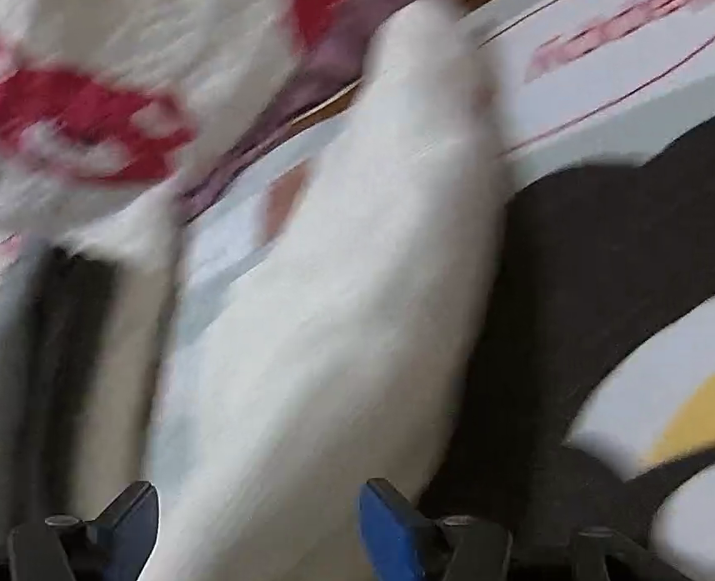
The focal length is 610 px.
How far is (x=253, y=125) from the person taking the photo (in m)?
0.567

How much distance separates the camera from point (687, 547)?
18.9 centimetres

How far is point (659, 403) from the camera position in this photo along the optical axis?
0.731ft

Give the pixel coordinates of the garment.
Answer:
[349,319]

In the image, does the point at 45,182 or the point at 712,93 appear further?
the point at 45,182

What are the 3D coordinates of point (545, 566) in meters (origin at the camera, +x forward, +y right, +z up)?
(0.084, 0.029, -0.040)

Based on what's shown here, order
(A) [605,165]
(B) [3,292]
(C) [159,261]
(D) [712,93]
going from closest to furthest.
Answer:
(D) [712,93] < (A) [605,165] < (B) [3,292] < (C) [159,261]

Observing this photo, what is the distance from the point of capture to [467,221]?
0.295 m

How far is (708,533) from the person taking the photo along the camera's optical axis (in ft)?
0.604

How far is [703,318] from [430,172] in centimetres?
14.8

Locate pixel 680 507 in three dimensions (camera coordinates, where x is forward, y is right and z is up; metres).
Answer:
(0.198, 0.122, -0.075)

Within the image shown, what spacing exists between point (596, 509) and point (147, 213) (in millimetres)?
556

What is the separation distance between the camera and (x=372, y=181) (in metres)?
0.329

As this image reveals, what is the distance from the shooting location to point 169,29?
1.512 feet

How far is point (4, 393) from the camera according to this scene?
49.2 cm

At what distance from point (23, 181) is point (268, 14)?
0.415m

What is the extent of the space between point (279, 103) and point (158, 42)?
0.120 m
